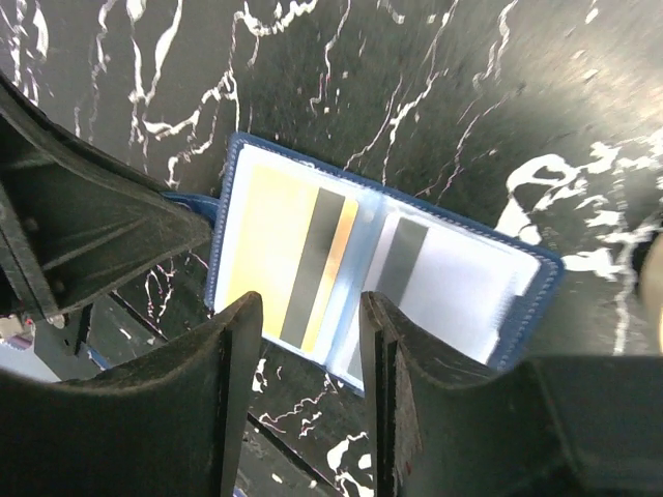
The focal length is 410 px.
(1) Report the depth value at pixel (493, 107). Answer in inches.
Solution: Approximately 6.0 in.
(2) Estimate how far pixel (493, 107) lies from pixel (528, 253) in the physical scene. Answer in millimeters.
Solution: Approximately 57 mm.
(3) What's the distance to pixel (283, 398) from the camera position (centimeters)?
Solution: Approximately 24.1 cm.
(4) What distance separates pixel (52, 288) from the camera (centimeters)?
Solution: Approximately 16.7 cm.
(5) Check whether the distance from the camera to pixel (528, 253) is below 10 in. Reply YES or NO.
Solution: YES.
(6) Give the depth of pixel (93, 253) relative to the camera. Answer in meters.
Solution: Approximately 0.177 m.
